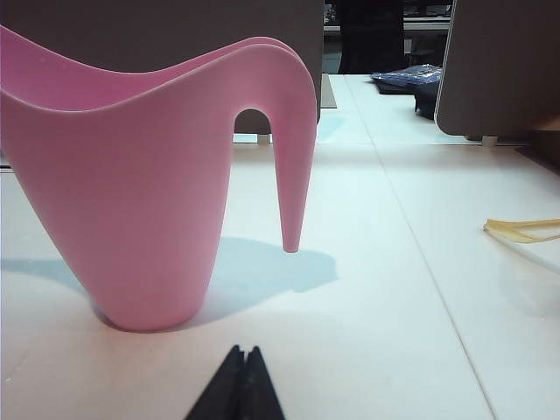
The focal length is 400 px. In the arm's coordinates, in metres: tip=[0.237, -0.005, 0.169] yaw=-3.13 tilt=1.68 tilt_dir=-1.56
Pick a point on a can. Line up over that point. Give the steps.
Can: pixel (140, 192)
Spot straight below the gripper: below the image
Offset right in the image ≈ -0.078 m
Offset up in the image ≈ 0.141 m
Image right, in the arm's axes = (cos(yaw), sin(yaw)) = (cos(-3.13), sin(-3.13)) = (-1.000, -0.012)
Image up, in the arm's axes = (-sin(yaw), cos(yaw)) = (0.012, -1.000)
Move = offset right · image right + offset up · image up = -0.078 · (-1.000, -0.012) + 0.141 · (0.012, -1.000) = (0.080, -0.140) m
Target = tip + move = (0.237, -0.005) + (0.080, -0.140) = (0.317, -0.145) m
Distance to move = √(0.080² + (-0.140)²) = 0.161 m
Lined up before moving (within 0.02 m)? 0.161 ≥ 0.02, so no
